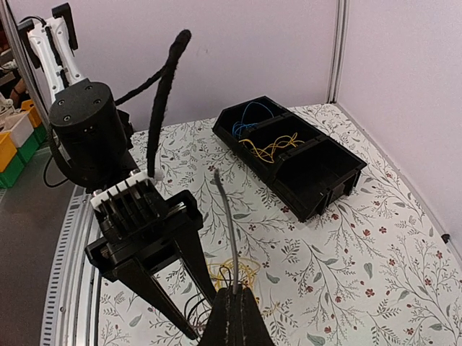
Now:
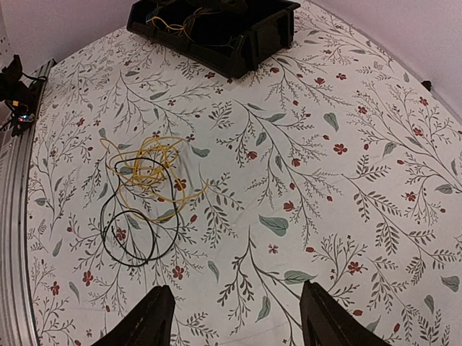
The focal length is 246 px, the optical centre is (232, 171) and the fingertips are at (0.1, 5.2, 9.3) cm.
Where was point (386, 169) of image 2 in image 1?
[398, 310]
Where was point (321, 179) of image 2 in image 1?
[352, 314]
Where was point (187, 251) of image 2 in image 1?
out of view
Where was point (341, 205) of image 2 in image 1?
[362, 333]
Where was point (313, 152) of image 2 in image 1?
[351, 293]
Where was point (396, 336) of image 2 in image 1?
out of view
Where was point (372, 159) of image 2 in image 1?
[389, 302]
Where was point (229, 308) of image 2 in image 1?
out of view
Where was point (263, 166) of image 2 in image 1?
[316, 299]
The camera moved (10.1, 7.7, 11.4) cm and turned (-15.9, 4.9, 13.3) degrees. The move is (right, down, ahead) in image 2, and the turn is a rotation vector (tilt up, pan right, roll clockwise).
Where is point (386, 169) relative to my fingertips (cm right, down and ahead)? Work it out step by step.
Same point in image 1: (398, 310)
Lens distortion: too large to triangulate
Depth by eye ≈ 26.0 cm
Right of the camera ≈ 18.8 cm
Down from the camera ≈ -0.3 cm
Offset = (right, down, depth) - fingertips = (18.8, -0.3, 26.0) - (0.1, 5.2, 9.3) = (18.7, -5.5, 16.7) cm
Is that point where the fingertips would close? no
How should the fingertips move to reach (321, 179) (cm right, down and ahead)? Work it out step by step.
Same point in image 1: (352, 314)
Lens distortion: too large to triangulate
Depth by eye ≈ 26.8 cm
Right of the camera ≈ 10.2 cm
Down from the camera ≈ 1.0 cm
Offset = (right, down, depth) - fingertips = (10.2, 1.0, 26.8) - (0.1, 5.2, 9.3) = (10.1, -4.2, 17.5) cm
Is that point where the fingertips would close? no
